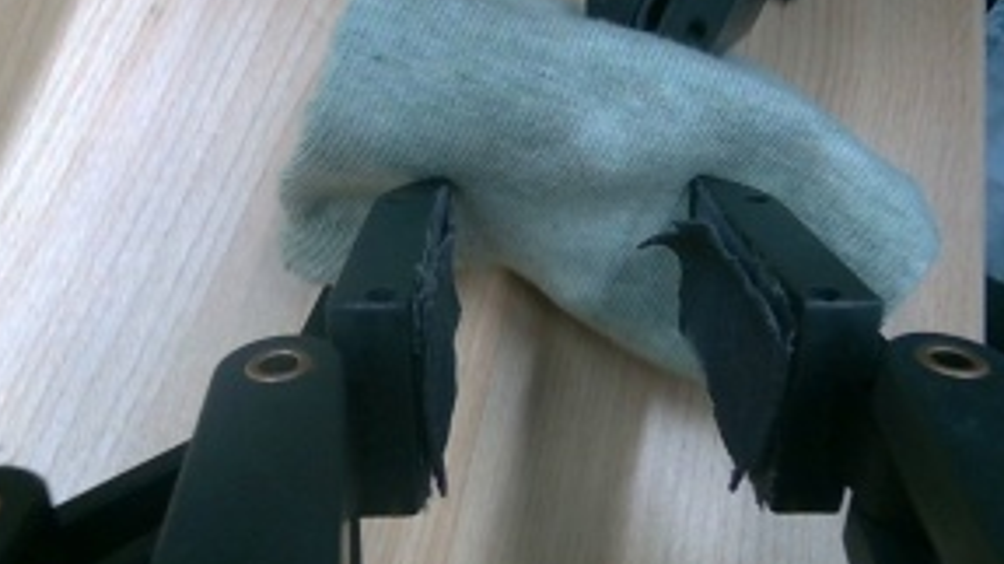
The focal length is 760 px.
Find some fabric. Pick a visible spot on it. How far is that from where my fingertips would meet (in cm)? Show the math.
Where the fingertips would meet: pixel (551, 219), depth ≈ 10.8 cm
Fabric: pixel (505, 96), depth ≈ 10.4 cm
Ahead = object depth - fingertip depth = 10.4 - 10.8 = -0.4 cm
Right of the fingertips ≈ -0.6 cm
Down from the fingertips ≈ -1.7 cm
Straight-line distance = sqrt(ahead^2 + right^2 + down^2) = sqrt((-0.4)^2 + (-0.6)^2 + (-1.7)^2) = 1.8 cm
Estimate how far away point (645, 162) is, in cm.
9.9
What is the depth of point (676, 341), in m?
0.114
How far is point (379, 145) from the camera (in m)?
0.101
